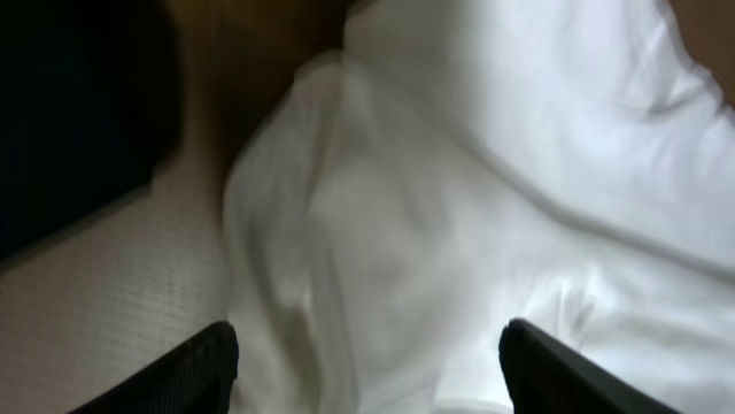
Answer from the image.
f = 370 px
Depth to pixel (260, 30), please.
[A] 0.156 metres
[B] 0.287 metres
A
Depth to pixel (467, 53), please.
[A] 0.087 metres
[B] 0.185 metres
B
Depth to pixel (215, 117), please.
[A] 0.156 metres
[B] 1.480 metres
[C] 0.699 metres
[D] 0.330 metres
A
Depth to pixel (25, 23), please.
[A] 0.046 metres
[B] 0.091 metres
B
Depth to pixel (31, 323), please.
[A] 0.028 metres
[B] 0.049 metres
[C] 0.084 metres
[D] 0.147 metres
D
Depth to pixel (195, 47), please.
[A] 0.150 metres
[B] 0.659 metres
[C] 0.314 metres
A
